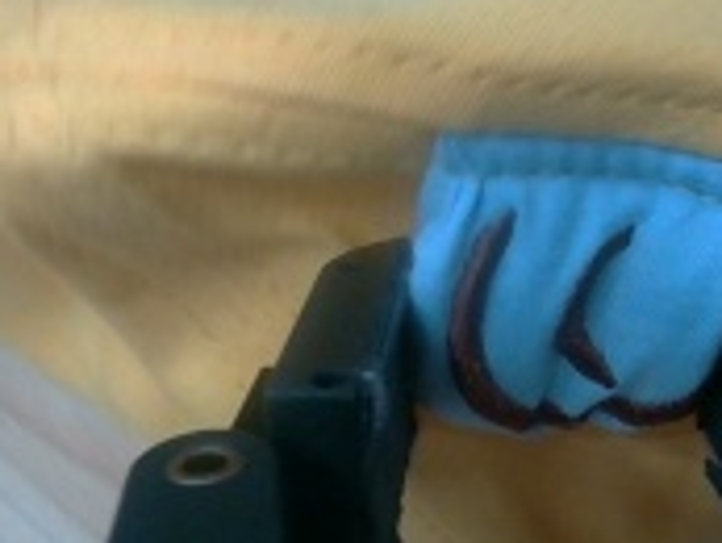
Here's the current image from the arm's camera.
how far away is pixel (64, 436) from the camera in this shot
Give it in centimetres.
It's roughly 24.7 cm from the lens.
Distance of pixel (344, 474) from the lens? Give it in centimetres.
I'd say 7.5 cm.
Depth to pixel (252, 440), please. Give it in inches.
Its depth is about 2.9 in.
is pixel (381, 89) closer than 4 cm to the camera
no
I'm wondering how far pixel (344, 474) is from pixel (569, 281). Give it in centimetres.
Looks like 3.0 cm.
